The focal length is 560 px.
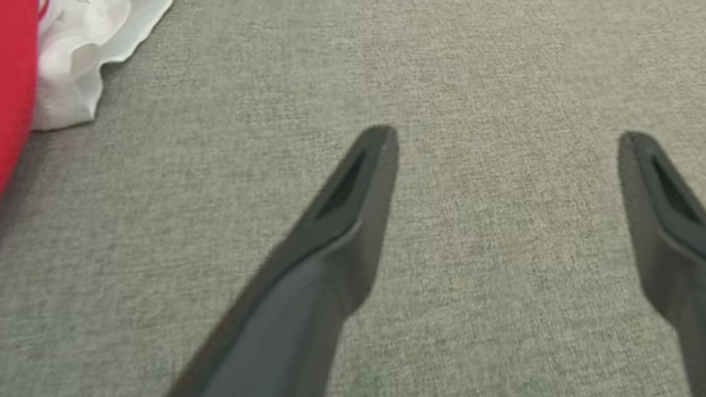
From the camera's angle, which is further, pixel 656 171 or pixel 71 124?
pixel 71 124

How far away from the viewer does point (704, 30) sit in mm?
253

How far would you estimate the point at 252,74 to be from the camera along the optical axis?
23.7 cm

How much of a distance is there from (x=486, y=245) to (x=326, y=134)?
7.4 centimetres

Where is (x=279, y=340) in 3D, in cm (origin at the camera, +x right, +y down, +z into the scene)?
(-0.8, 1.6, 7.1)

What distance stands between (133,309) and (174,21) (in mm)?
143

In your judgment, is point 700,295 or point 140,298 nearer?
point 700,295

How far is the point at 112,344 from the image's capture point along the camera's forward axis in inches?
6.72

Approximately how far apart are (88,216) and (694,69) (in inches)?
9.87

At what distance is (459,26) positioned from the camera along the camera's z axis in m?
0.258

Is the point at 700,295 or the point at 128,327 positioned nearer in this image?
the point at 700,295

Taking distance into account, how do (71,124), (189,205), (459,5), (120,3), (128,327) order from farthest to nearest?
(459,5), (120,3), (71,124), (189,205), (128,327)

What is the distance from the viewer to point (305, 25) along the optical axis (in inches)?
10.24

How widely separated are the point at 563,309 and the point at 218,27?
0.192m

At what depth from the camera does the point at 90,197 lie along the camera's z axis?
0.201 m

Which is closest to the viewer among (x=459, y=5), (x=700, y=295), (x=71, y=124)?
(x=700, y=295)

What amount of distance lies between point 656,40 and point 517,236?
149 millimetres

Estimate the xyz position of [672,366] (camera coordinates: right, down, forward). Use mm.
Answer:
(92, 51, 152)

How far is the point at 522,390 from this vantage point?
153 mm

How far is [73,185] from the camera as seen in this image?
20.4 cm

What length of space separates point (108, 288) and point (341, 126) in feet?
0.290

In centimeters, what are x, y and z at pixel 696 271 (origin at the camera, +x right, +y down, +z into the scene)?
(4.4, 1.0, 6.6)

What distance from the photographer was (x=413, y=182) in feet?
0.645
